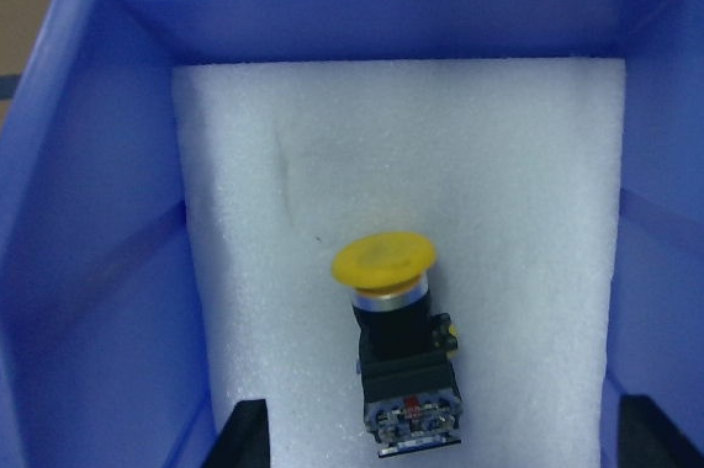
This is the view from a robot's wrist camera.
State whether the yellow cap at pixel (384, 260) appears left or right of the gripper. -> left
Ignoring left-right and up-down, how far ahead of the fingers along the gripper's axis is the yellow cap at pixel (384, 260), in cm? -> 4.6
